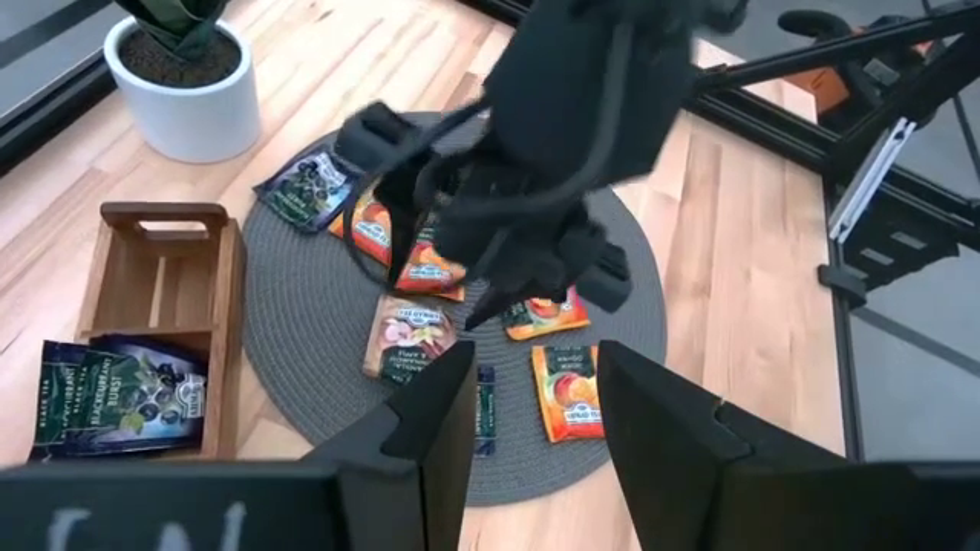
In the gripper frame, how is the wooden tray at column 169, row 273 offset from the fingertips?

Shift 0.242 m left, 0.060 m down and 0.234 m forward.

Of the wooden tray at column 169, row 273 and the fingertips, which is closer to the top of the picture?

The wooden tray at column 169, row 273 is nearer the top of the picture than the fingertips.

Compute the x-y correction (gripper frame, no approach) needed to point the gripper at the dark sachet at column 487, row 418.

To line the gripper up with the dark sachet at column 487, row 418 in its own frame, it should move 0.016 m left and 0.166 m down.

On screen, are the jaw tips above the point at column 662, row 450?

Yes.

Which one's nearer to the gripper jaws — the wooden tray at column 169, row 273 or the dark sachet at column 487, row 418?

My pick is the dark sachet.

